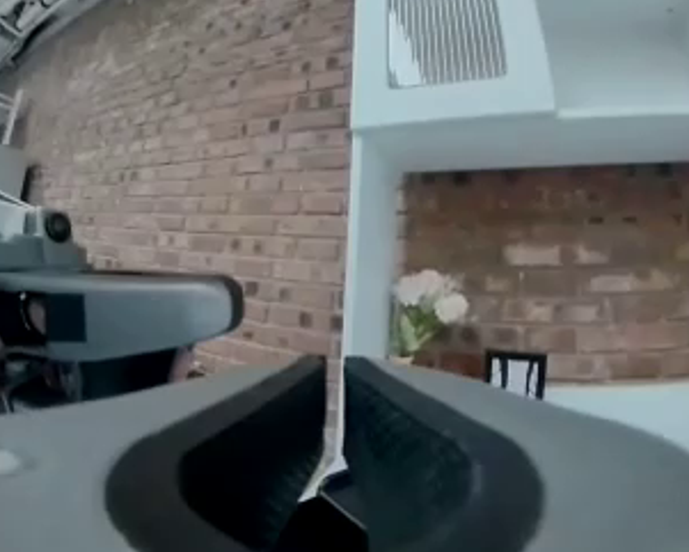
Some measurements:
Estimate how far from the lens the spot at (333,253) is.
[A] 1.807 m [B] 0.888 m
B
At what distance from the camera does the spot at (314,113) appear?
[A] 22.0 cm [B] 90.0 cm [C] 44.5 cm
B
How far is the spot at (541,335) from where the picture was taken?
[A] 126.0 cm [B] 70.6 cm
B
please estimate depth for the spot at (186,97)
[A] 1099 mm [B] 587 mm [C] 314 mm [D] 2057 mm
A
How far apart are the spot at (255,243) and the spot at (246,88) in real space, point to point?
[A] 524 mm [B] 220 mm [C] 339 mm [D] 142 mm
A
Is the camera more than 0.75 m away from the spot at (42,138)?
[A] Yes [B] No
A
